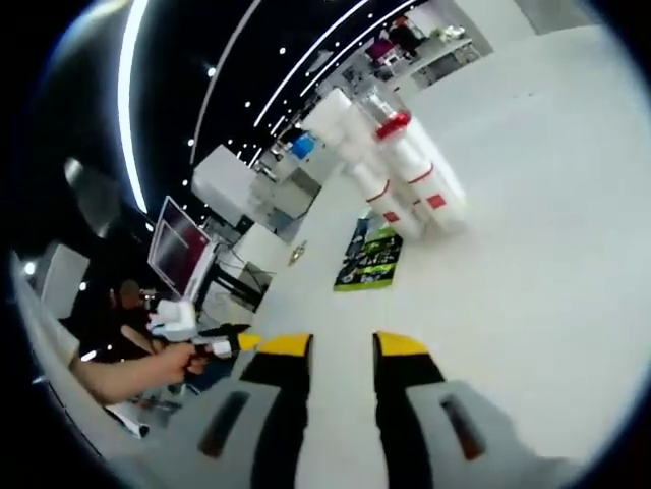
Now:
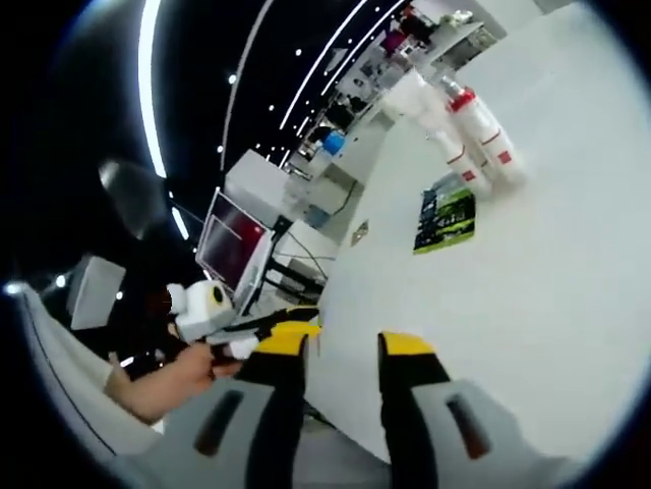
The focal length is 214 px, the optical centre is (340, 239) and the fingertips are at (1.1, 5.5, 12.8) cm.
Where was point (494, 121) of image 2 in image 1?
[431, 155]
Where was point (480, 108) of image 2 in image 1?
[410, 140]
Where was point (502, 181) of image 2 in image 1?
[435, 226]
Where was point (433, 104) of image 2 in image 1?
[356, 131]
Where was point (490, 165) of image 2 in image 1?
[423, 205]
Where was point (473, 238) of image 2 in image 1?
[391, 287]
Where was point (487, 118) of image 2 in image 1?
[418, 153]
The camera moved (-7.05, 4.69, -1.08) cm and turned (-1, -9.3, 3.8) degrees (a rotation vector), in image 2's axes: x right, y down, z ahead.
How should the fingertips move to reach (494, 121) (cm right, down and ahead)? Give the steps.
Match in image 1: (431, 155)
Lens distortion: too large to triangulate
Depth ~ 16.4 cm
Right of the camera ~ 17.2 cm
Down from the camera ~ -13.1 cm
Offset = (right, down, depth) - fingertips = (17.2, -13.1, 16.4) - (1.1, 5.5, 12.8) = (16.1, -18.6, 3.6) cm
Between the fingers? no
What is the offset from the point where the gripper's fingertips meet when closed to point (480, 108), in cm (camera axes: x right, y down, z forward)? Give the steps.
Match in image 1: (410, 140)
Lens distortion: too large to triangulate
Depth ~ 16.2 cm
Right of the camera ~ 15.3 cm
Down from the camera ~ -14.3 cm
Offset = (right, down, depth) - fingertips = (15.3, -14.3, 16.2) - (1.1, 5.5, 12.8) = (14.2, -19.8, 3.4) cm
Between the fingers? no
